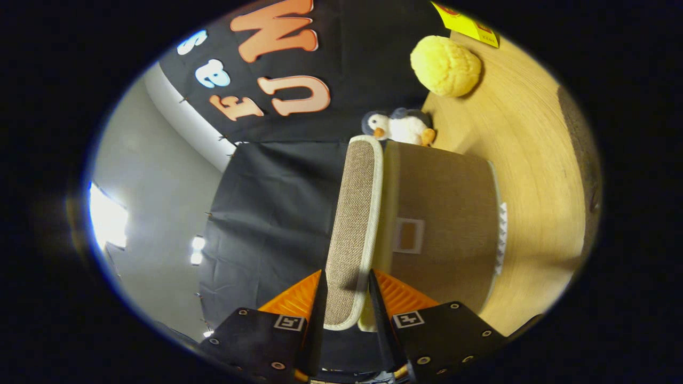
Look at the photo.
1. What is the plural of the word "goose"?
The plural of "goose" is "geese".
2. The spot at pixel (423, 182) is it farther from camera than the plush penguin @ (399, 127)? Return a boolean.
False
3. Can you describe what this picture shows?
A gripper with black and orange fingers is at a brown fabric box on a wooden surface, with a toy penguin, a fluffy yellow ball and a black backdrop with large letters nearby.
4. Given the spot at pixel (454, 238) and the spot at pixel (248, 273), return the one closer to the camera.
The spot at pixel (454, 238)
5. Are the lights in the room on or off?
They are on
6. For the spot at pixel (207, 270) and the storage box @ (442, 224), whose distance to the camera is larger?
The spot at pixel (207, 270)
